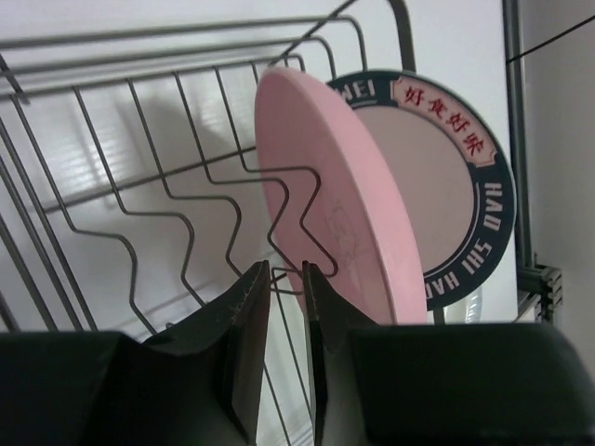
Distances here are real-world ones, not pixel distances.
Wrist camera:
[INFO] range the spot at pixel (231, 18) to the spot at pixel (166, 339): 269 mm
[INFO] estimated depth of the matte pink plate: 154 mm
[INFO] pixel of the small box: no small box in this image
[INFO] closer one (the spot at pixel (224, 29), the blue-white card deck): not in the image
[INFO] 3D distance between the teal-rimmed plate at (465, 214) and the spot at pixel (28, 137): 269 mm
